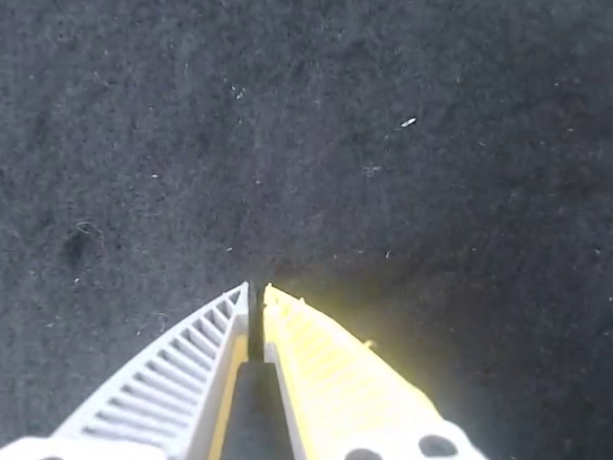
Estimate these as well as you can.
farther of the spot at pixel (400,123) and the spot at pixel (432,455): spot at pixel (400,123)
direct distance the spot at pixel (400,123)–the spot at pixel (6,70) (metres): 0.113
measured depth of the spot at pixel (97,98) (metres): 0.135
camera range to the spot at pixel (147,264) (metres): 0.134
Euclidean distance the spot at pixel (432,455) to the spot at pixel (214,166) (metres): 0.092
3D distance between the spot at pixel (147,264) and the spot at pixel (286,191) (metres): 0.044
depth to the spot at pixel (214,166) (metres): 0.135
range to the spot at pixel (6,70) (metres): 0.135
